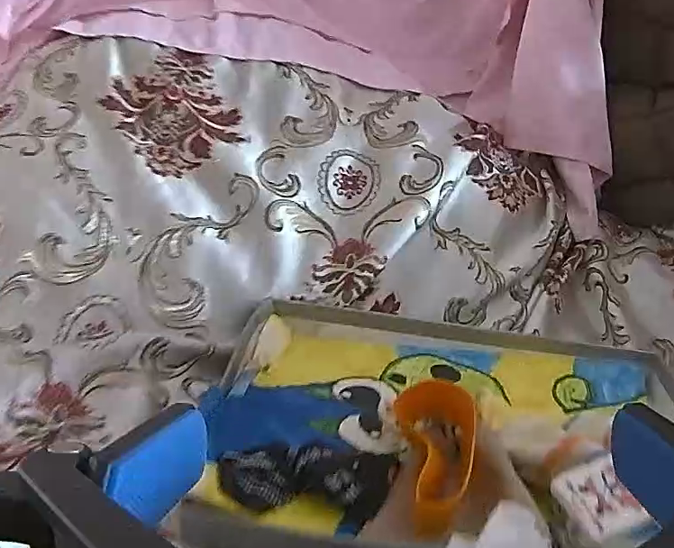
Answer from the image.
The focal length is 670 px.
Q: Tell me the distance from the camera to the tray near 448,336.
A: Roughly 57.1 centimeters
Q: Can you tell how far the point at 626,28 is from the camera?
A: Roughly 76.4 centimeters
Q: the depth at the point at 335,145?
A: Roughly 69.6 centimeters
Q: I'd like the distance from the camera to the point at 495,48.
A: Roughly 92.5 centimeters
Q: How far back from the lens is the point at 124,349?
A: Roughly 48.9 centimeters
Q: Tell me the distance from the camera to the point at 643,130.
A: Roughly 75.1 centimeters
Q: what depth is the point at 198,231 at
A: Roughly 58.9 centimeters
